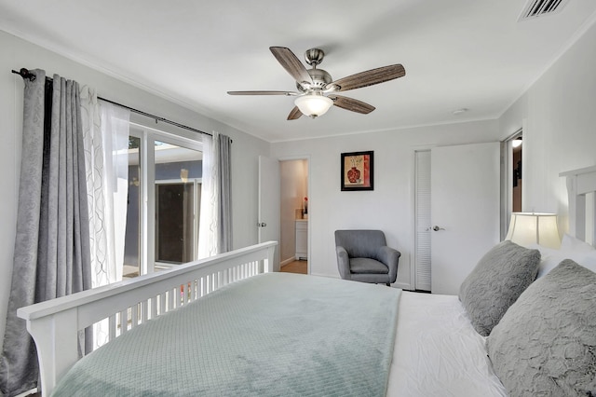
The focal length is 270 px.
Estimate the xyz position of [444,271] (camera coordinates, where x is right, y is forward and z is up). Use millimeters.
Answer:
(1891, 3480, -943)

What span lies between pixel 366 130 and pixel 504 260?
296 centimetres

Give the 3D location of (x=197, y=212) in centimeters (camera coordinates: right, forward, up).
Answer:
(-121, 326, -16)

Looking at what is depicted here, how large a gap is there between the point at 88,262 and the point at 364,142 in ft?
11.5

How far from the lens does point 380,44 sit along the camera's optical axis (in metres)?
1.79

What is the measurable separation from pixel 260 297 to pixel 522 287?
124 cm

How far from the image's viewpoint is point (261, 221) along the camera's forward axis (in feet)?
13.1

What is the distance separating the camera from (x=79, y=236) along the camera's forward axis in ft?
6.08

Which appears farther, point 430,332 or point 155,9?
point 155,9

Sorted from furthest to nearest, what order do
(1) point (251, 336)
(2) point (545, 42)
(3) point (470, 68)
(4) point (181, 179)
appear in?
(4) point (181, 179), (3) point (470, 68), (2) point (545, 42), (1) point (251, 336)

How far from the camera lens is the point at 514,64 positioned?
2090mm

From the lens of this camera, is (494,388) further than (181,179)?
No

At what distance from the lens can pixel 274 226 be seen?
14.6 ft

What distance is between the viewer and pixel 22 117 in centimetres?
172

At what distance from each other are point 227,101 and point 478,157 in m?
3.05

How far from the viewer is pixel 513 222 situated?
2.12m

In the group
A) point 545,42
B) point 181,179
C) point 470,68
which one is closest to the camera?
point 545,42

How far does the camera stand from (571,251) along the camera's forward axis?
1284 millimetres

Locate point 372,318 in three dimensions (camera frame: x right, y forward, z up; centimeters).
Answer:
(36, 128, -57)

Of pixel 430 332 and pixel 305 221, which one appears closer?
pixel 430 332

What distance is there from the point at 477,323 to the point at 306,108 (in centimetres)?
152

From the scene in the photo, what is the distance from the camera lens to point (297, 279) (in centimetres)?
191

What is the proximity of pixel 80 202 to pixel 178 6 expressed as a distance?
1439mm
